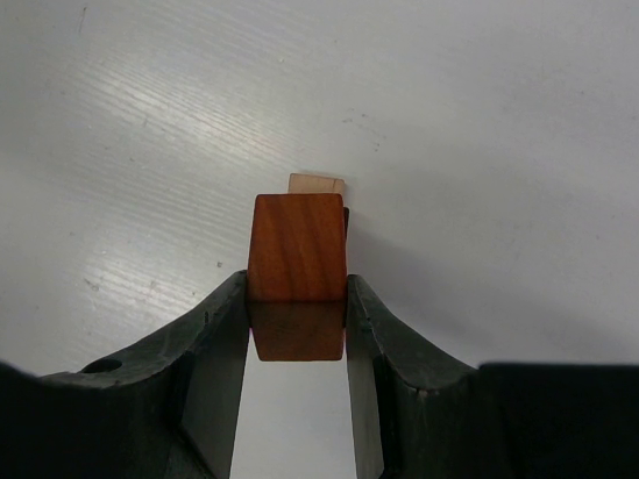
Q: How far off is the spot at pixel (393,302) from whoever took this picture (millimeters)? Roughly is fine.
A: around 268 millimeters
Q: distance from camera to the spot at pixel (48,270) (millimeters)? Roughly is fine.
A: around 265 millimeters
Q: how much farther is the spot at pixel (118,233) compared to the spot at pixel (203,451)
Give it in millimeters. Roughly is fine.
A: around 175 millimeters
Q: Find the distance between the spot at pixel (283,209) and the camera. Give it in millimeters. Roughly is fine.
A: around 149 millimeters
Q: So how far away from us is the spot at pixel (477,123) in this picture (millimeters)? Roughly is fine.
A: around 261 millimeters
